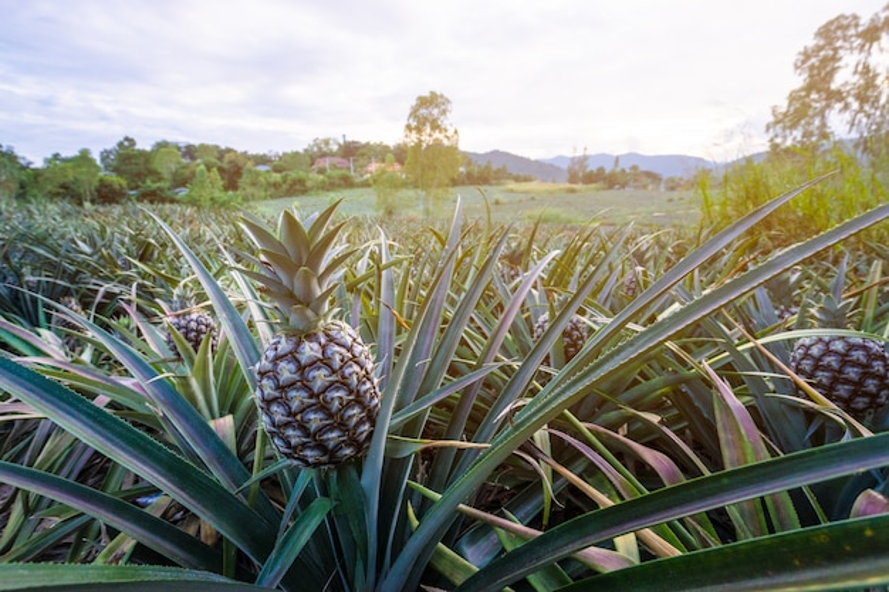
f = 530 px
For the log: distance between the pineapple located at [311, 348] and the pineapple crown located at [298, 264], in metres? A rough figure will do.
Approx. 0.09 metres.
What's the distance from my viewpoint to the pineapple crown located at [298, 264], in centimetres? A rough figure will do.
Approx. 56 centimetres.
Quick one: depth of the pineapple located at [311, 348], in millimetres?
Approx. 555 millimetres.
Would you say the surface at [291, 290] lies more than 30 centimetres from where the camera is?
Yes.
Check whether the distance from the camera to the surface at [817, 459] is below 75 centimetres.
Yes.
